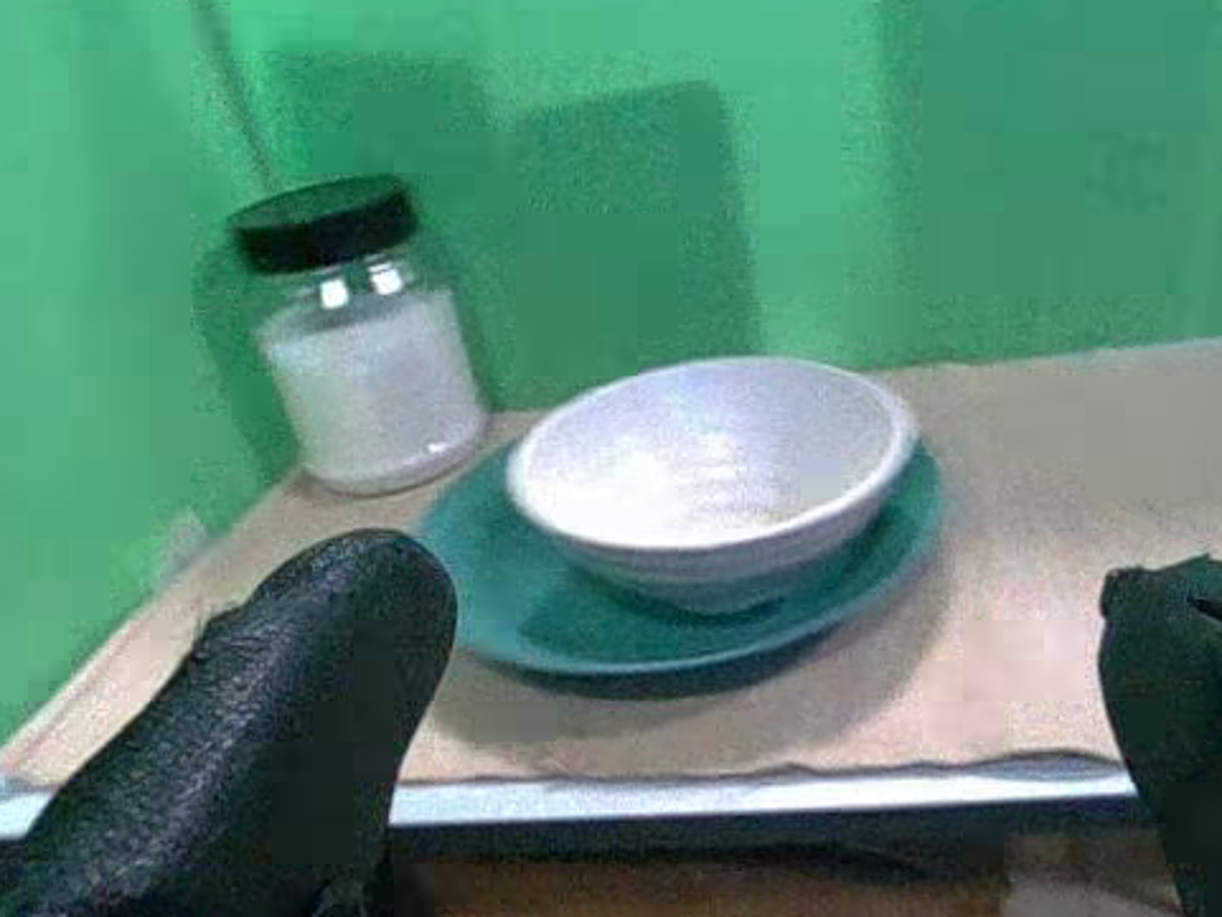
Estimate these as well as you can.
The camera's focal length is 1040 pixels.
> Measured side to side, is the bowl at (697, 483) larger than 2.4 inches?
Yes
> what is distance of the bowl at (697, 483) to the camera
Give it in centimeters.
About 44.9 centimeters.
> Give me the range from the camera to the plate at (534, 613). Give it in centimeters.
Its depth is about 40.0 centimeters.
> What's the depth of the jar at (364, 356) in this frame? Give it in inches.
Close to 20.2 inches.
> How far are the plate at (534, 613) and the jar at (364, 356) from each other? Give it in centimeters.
Estimated: 19.0 centimeters.
